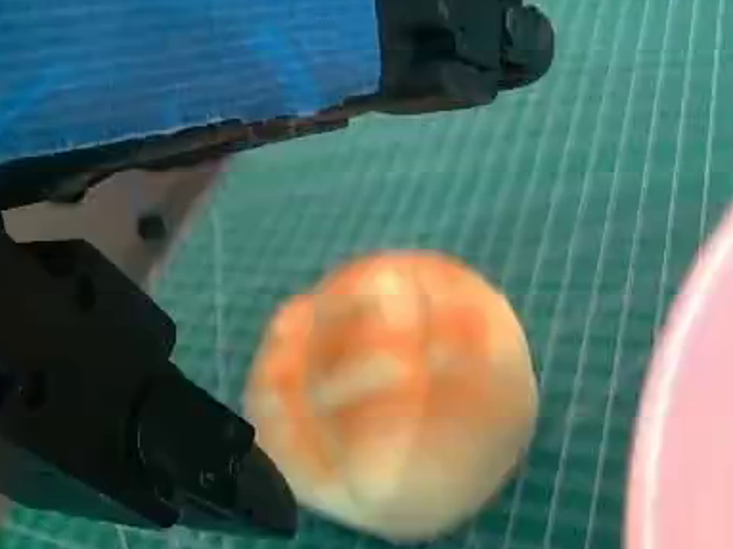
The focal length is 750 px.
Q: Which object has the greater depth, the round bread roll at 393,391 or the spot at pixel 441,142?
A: spot at pixel 441,142
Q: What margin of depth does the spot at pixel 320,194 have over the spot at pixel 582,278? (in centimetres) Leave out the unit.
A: 7.0
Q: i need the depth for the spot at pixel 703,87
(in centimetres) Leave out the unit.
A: 26.9
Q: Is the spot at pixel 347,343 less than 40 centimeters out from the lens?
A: Yes.
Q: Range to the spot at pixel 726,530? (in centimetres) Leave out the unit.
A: 10.6
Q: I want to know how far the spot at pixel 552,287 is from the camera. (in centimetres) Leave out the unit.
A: 23.5
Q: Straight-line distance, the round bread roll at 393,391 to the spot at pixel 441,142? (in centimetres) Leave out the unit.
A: 14.9
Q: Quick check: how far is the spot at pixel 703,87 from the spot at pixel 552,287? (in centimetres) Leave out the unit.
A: 10.4
